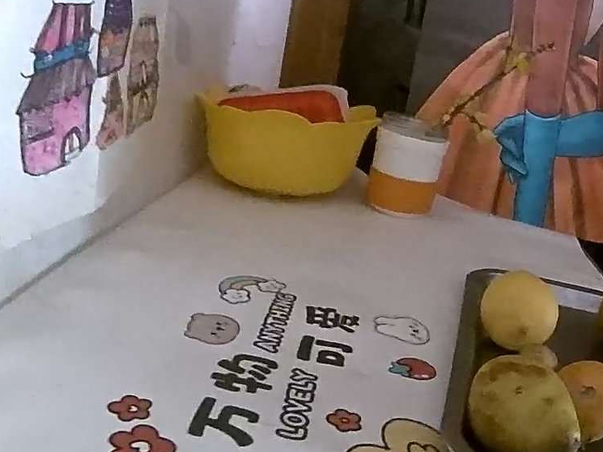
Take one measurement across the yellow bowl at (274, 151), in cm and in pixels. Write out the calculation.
Physical size ≈ 16.4 cm
Edge pixels: (207, 142), (358, 153)
Size in pixels = √((358 − 207)² + (153 − 142)²) = 151 px
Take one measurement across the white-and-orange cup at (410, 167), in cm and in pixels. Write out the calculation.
Physical size ≈ 7.4 cm
Edge pixels: (373, 158), (438, 175)
Size in pixels = √((438 − 373)² + (175 − 158)²) = 67 px
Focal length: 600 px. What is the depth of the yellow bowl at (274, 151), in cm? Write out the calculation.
Distance = focal length × physical size ÷ size in pixels = 600 × 16.4 ÷ 151 = 65.2 cm
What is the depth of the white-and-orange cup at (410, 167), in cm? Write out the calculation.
Distance = focal length × physical size ÷ size in pixels = 600 × 7.4 ÷ 67 = 66.3 cm
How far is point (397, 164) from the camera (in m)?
0.642
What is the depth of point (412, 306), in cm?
45.5
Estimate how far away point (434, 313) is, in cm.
45.4
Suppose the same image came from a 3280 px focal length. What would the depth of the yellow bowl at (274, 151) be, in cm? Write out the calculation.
Distance = focal length × physical size ÷ size in pixels = 3280 × 16.4 ÷ 151 = 356.2 cm
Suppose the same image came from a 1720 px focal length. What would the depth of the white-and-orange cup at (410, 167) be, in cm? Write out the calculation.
Distance = focal length × physical size ÷ size in pixels = 1720 × 7.4 ÷ 67 = 190.0 cm
